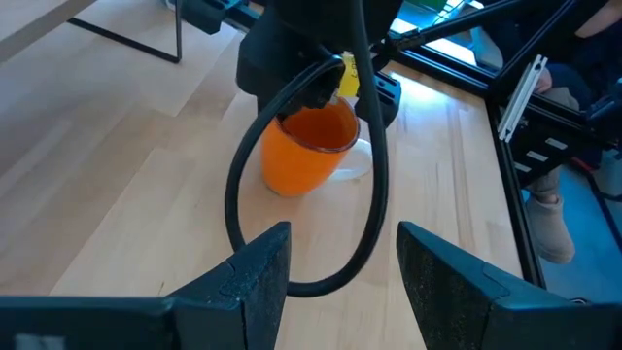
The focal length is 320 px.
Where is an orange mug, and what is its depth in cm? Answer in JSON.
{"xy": [298, 161], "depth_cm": 29.0}
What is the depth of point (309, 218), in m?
0.353
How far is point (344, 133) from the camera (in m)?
0.307
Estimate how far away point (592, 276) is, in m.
1.747
